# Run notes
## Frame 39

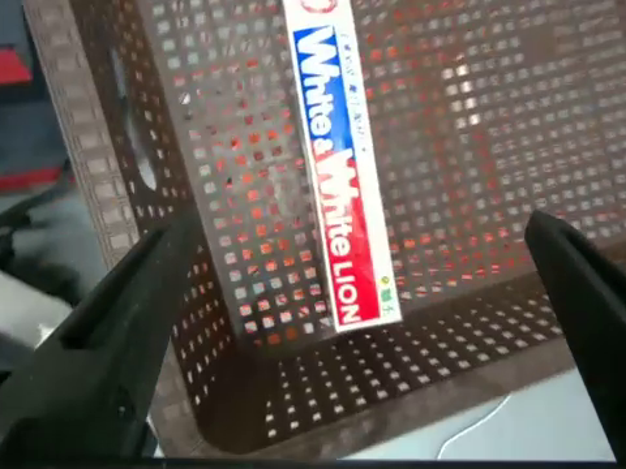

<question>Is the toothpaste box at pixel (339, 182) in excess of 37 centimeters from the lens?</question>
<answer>No</answer>
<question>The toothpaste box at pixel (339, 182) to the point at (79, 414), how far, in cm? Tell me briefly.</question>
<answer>Best guess: 17 centimeters.</answer>
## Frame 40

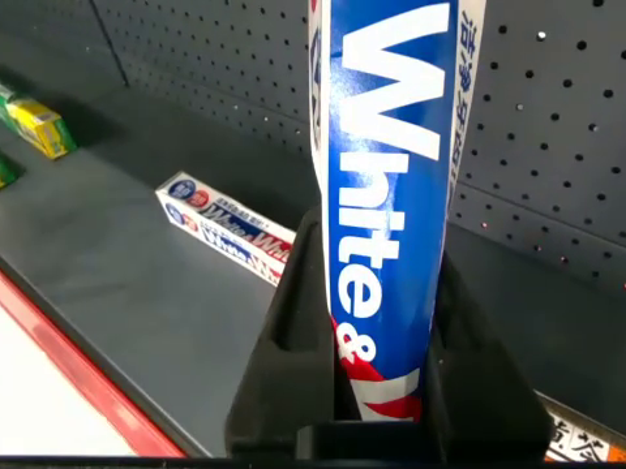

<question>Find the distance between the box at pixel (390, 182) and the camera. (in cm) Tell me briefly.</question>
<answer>I'd say 6 centimeters.</answer>
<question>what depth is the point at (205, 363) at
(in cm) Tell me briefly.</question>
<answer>I'd say 32 centimeters.</answer>
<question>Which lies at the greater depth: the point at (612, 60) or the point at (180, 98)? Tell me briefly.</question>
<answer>The point at (180, 98).</answer>
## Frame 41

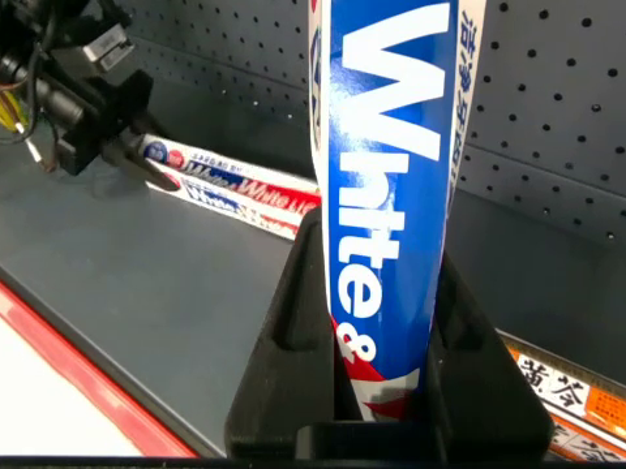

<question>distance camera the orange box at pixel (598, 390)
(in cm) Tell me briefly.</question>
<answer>Roughly 20 centimeters.</answer>
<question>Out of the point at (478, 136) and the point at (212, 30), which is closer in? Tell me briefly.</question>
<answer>Looks like the point at (478, 136).</answer>
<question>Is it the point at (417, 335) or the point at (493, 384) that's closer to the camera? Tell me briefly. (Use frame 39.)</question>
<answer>The point at (493, 384) is closest.</answer>
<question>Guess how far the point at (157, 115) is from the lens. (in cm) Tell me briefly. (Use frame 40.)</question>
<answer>Close to 56 centimeters.</answer>
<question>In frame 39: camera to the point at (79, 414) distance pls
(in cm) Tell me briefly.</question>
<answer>7 centimeters, roughly.</answer>
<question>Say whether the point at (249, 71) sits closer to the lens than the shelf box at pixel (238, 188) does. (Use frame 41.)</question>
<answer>No</answer>
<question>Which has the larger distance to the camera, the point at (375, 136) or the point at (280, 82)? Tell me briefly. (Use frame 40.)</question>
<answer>That would be the point at (280, 82).</answer>
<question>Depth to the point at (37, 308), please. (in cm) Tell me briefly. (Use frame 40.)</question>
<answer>Close to 38 centimeters.</answer>
